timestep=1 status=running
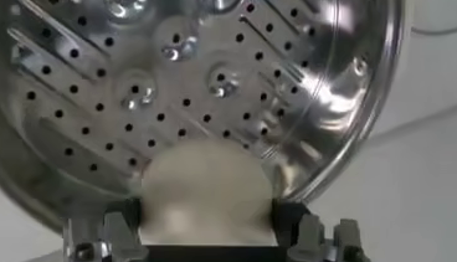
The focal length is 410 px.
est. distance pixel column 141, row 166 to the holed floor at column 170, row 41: 0.108 m.
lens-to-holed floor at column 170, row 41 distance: 0.317 m.
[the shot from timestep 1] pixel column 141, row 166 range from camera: 0.348 m.
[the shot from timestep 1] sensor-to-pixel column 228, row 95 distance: 0.351 m.
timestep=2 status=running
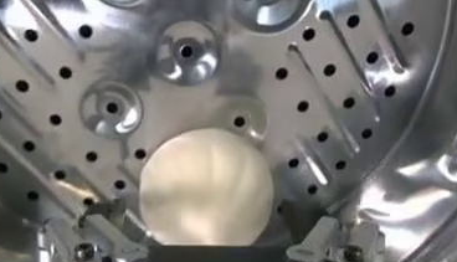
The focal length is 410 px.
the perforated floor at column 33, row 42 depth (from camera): 0.195 m.
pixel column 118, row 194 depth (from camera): 0.246 m.
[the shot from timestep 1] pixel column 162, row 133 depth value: 0.344 m.
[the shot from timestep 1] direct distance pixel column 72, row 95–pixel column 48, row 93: 0.017 m.
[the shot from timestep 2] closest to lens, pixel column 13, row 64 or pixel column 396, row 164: Pixel column 13, row 64.
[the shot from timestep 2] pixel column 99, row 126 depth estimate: 0.222 m.
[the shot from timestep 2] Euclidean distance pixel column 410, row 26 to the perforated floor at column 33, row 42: 0.197 m.
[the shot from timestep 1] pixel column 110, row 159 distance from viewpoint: 0.337 m.
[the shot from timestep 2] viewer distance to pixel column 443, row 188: 0.219 m.
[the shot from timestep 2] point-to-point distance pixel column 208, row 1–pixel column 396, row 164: 0.144 m.
